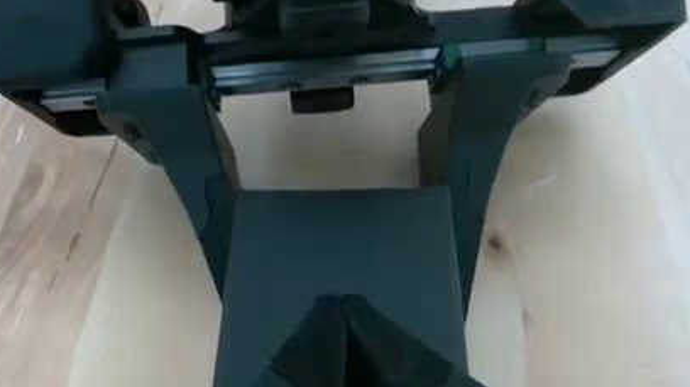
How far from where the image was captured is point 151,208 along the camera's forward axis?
0.613 ft

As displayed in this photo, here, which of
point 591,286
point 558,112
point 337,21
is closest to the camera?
point 337,21

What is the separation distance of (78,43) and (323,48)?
0.212ft

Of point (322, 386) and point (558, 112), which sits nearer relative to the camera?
point (322, 386)

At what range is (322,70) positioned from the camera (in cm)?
16.0

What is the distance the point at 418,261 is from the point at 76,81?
3.73 inches

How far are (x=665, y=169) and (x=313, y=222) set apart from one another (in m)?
0.12

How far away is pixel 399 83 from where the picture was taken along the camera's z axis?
0.21 meters

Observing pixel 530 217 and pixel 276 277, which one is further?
pixel 530 217

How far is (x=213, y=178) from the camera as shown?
0.466ft

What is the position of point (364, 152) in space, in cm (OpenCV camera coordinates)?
(0.6, -1.4, 19.8)

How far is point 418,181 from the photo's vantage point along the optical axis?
19.0 cm

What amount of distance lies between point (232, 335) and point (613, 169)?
136mm

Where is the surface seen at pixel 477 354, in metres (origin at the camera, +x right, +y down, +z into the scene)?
(0.037, 0.045, 0.155)

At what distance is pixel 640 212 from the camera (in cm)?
17.6

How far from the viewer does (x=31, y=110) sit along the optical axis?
0.15 meters

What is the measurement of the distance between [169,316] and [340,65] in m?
0.09

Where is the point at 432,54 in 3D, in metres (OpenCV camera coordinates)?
(0.024, -0.039, 0.159)

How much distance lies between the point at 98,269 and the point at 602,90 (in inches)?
7.25

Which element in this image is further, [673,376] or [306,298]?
[673,376]

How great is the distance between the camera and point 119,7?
14.9 cm

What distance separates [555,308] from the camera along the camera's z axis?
0.16 metres

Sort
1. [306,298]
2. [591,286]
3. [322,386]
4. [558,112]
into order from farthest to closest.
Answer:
[558,112], [591,286], [306,298], [322,386]
